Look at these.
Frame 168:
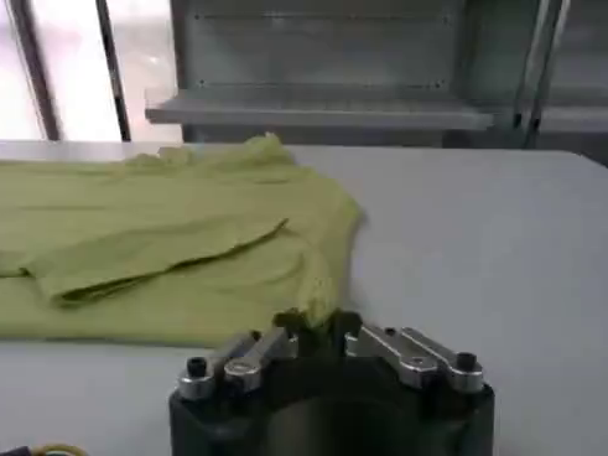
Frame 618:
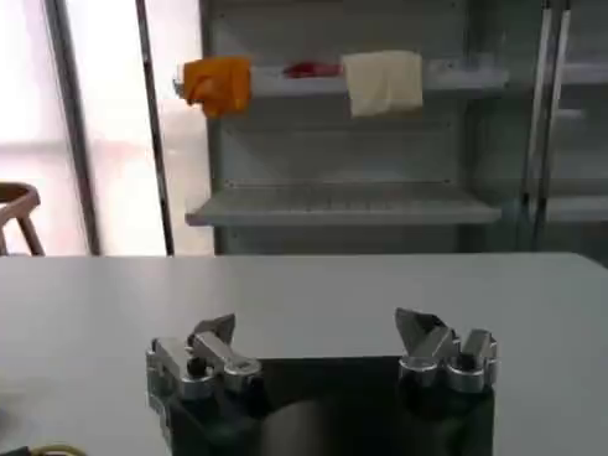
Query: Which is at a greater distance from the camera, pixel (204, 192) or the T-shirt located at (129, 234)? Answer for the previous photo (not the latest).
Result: pixel (204, 192)
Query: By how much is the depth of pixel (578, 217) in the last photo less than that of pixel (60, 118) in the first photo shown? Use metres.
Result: 0.6m
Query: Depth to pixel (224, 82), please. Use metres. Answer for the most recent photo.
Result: 1.1m
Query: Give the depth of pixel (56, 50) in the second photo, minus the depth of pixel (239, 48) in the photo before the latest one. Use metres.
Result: 0.4m
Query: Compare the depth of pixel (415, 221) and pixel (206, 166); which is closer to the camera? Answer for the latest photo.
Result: pixel (415, 221)
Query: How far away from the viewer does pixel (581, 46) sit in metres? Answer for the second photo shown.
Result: 1.3m
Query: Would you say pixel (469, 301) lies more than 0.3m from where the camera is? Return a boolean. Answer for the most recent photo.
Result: true
